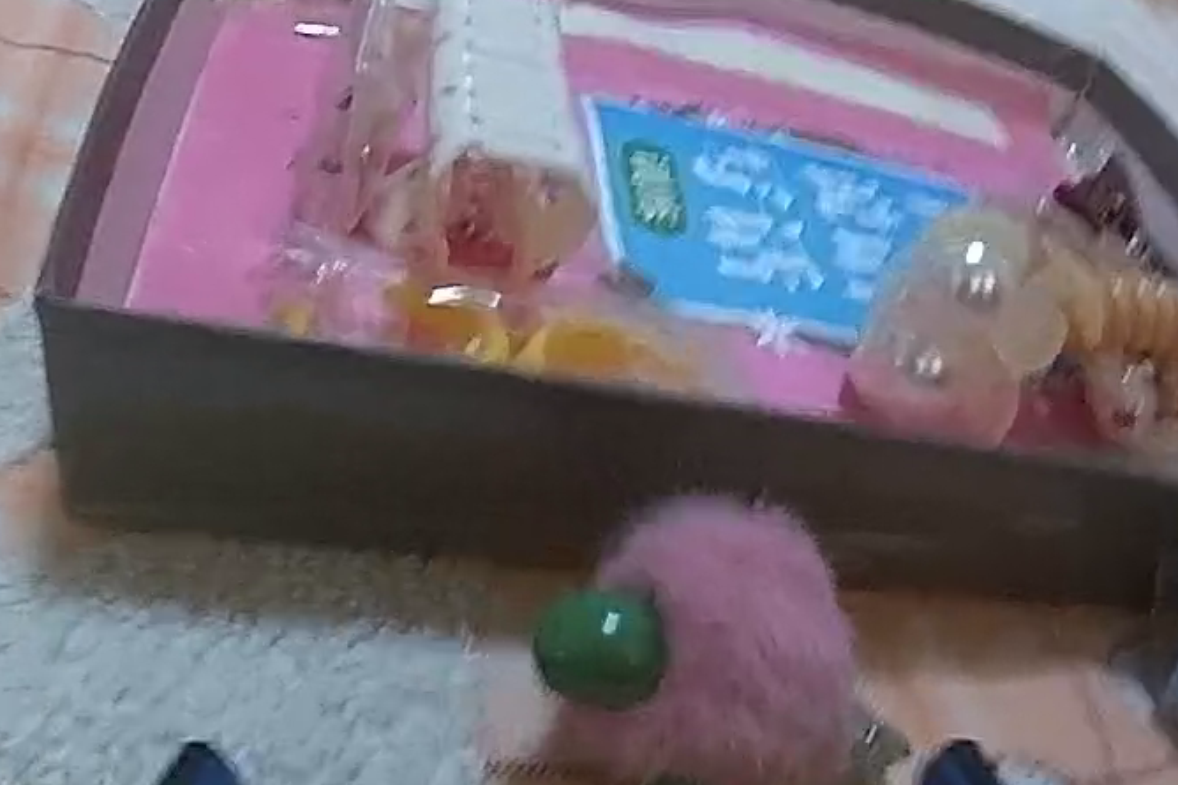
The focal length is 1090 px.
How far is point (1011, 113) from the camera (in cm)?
35.7
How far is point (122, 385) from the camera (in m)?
0.129
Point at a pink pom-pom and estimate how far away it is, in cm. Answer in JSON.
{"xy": [753, 708], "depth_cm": 11.9}
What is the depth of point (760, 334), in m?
0.219
